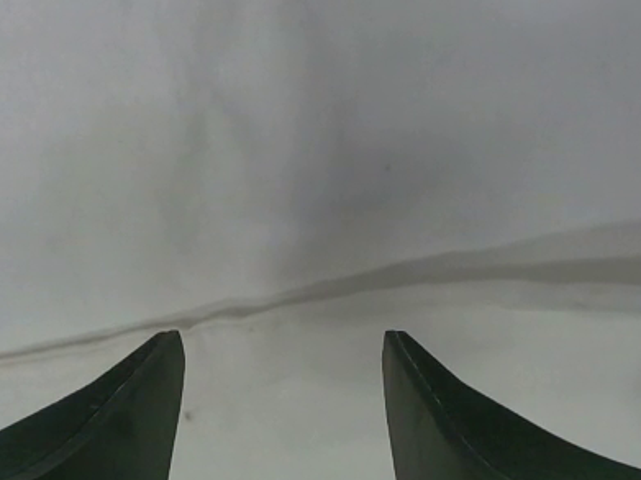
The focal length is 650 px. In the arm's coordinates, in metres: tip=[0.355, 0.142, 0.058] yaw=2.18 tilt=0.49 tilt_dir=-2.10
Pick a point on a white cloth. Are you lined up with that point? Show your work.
White cloth: at (281, 112)
Going straight down, the gripper lands at: (315, 270)
Offset right in the image ≈ -0.009 m
Offset up in the image ≈ 0.045 m
Image right, in the arm's axes = (cos(yaw), sin(yaw)) = (cos(2.18), sin(2.18)) = (-0.572, 0.820)
Image up, in the arm's axes = (-sin(yaw), cos(yaw)) = (-0.820, -0.572)
Move = offset right * image right + offset up * image up = -0.009 * (-0.572, 0.820) + 0.045 * (-0.820, -0.572) = (-0.032, -0.033) m
Goal = tip + move = (0.355, 0.142) + (-0.032, -0.033) = (0.323, 0.109) m
Distance to move = sqrt((-0.032)^2 + (-0.033)^2) = 0.046 m
Lined up (within 0.02 m)? 0.046 >= 0.02, so no
